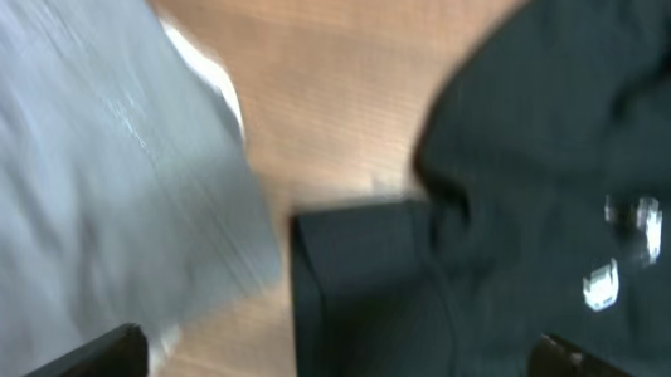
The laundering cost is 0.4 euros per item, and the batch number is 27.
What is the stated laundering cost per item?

0.4 euros

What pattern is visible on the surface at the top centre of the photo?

A brown wood-like grain

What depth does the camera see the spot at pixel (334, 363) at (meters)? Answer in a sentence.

The spot at pixel (334, 363) is at a depth of 0.221 m.

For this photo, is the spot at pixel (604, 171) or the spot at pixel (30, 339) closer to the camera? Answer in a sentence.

Between the spot at pixel (30, 339) and the spot at pixel (604, 171), the nearer to the camera turns out to be the spot at pixel (30, 339).

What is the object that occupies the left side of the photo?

It is a piece of light grey fabric, possibly a garment.

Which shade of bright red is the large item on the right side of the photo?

It is not red; it is black or very dark.

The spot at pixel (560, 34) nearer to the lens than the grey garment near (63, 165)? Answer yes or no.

no

